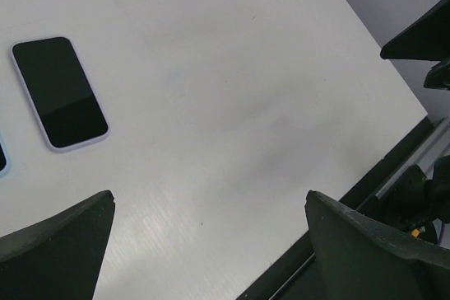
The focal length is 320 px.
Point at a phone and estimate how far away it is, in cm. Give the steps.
Pixel: (67, 108)
Opposite edges: (38, 39), (82, 145)
Size in the image = sqrt((82 - 38)^2 + (145 - 39)^2) = 115 px
True size: about 14.7 cm
Depth = focal length * true size / size in the image = 320 * 14.7 / 115 = 40.9 cm
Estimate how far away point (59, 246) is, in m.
0.097
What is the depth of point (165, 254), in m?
0.386
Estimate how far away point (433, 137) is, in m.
0.675
